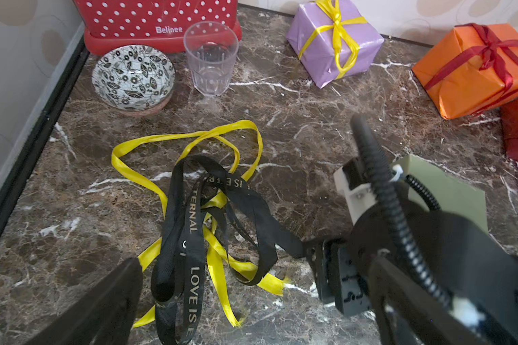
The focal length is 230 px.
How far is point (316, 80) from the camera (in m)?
0.463
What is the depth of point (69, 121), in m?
0.353
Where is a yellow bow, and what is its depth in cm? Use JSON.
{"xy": [336, 21], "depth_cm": 42.4}
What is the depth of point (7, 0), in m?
0.325
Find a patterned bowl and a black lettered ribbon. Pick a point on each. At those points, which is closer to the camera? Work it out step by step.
Patterned bowl: pixel (132, 76), depth ≈ 38.4 cm
Black lettered ribbon: pixel (192, 221), depth ≈ 30.4 cm
Comparison: 30.4 < 38.4
Answer: black lettered ribbon
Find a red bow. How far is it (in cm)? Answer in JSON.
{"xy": [489, 49], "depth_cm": 42.4}
